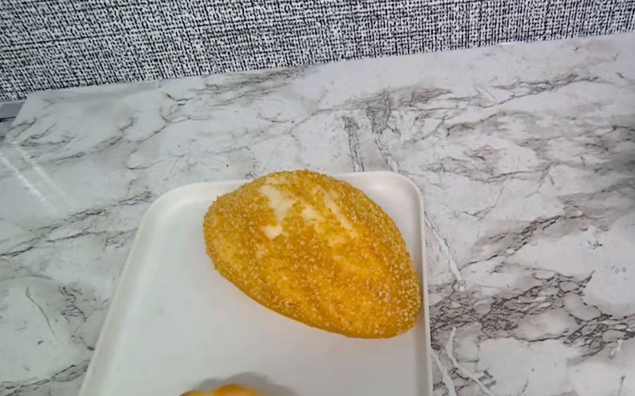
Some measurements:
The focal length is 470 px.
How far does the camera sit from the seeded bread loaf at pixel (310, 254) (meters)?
0.288 meters
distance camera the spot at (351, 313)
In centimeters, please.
28.2 centimeters
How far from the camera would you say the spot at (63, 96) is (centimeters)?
54.9 centimeters
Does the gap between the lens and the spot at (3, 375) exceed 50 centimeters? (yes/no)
no
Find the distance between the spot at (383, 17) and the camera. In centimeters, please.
50.3 centimeters
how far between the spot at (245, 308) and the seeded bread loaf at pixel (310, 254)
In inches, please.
2.9 inches
